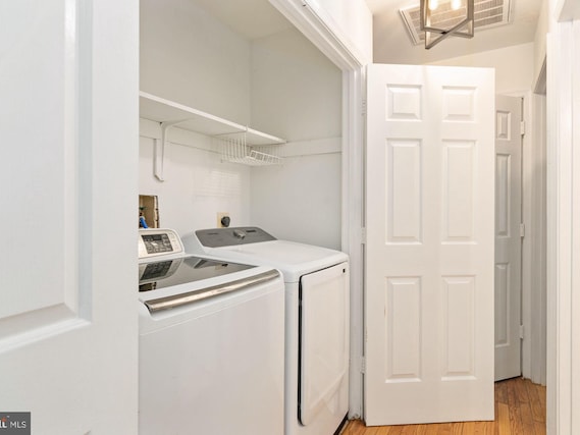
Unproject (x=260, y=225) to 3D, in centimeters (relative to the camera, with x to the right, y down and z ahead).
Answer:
(-21, 6, 249)

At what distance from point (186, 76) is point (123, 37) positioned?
1.40 meters

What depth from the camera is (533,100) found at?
2.48 meters

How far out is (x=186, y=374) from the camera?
924 millimetres

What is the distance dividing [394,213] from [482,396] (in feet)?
3.82

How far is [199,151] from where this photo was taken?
205 centimetres

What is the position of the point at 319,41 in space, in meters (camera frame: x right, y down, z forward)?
(0.14, -0.86, 1.69)

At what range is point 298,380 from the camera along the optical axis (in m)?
1.47

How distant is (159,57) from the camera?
1.82 metres

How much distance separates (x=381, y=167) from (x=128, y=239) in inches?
61.3

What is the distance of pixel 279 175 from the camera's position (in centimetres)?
241

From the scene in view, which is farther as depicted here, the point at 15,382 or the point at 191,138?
the point at 191,138

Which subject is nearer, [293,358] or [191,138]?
[293,358]

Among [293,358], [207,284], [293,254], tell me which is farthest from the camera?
[293,254]

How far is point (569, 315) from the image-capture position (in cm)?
146

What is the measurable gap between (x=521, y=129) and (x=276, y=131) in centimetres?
176

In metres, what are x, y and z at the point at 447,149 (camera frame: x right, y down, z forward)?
(0.90, -0.39, 1.99)

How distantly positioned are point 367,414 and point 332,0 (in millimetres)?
2189

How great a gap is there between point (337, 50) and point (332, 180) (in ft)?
2.51

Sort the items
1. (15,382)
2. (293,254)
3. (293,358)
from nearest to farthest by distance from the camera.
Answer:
(15,382)
(293,358)
(293,254)

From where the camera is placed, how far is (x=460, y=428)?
1.95m

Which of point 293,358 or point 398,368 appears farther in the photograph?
point 398,368

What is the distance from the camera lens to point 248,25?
2321mm
